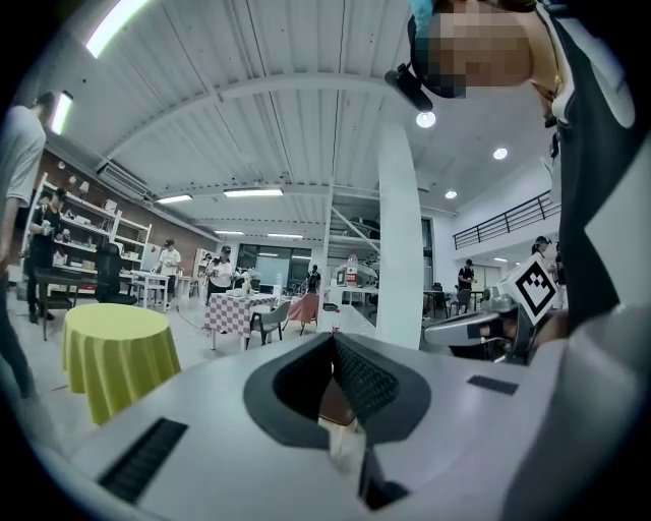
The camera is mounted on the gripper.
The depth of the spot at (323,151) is 2.0 metres.
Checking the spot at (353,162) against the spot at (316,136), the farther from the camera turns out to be the spot at (353,162).
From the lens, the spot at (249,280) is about 1.8 metres away.
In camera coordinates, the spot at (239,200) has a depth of 3.4 metres.
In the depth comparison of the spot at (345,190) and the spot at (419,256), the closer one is the spot at (419,256).
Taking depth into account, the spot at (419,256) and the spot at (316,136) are 1.9 metres apart.
